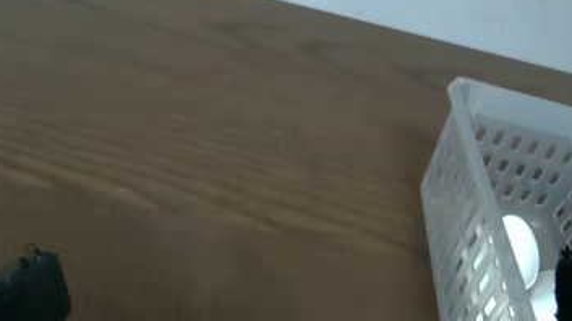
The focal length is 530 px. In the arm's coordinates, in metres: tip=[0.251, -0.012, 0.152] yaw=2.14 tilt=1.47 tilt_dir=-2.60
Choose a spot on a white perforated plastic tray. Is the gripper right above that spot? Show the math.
White perforated plastic tray: at (537, 159)
Where the gripper would land: below the picture
Offset right in the picture ≈ 0.202 m
Offset up in the picture ≈ 0.234 m
Picture right, in the arm's axes = (cos(yaw), sin(yaw)) = (cos(2.14), sin(2.14)) = (-0.539, 0.842)
Picture up, in the arm's axes = (-sin(yaw), cos(yaw)) = (-0.842, -0.539)
Move = offset right * picture right + offset up * picture up = 0.202 * (-0.539, 0.842) + 0.234 * (-0.842, -0.539) = (-0.306, 0.044) m
New position = tip + move = (0.251, -0.012) + (-0.306, 0.044) = (-0.055, 0.032) m
Distance to move = sqrt((-0.306)^2 + 0.044^2) = 0.309 m
Lined up (within 0.02 m)? 0.309 >= 0.02, so no
